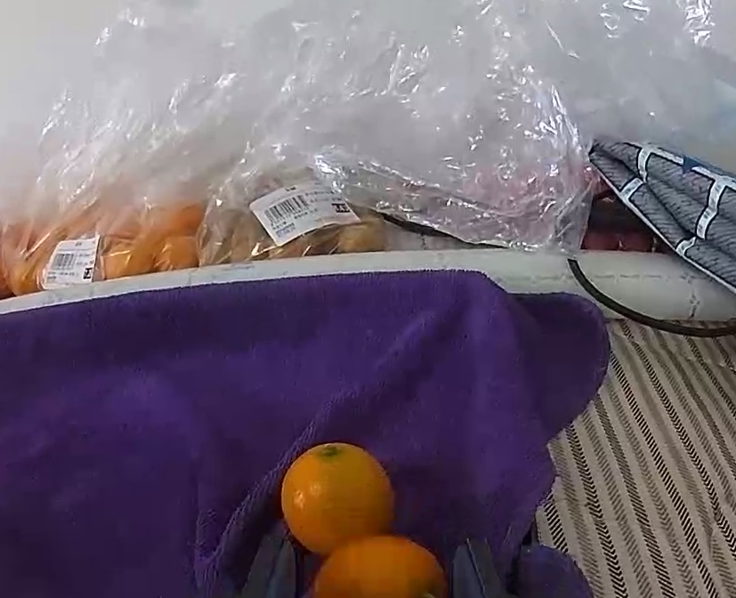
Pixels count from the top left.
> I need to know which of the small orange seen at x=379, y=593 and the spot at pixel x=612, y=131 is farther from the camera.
The spot at pixel x=612, y=131
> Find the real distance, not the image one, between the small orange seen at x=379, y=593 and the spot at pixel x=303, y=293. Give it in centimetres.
14.5 centimetres
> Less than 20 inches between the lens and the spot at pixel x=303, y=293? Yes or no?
Yes
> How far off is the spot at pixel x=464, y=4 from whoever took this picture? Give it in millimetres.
247 millimetres
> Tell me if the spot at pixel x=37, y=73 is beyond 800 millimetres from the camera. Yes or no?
No
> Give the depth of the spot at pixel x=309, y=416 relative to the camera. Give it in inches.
7.8 inches
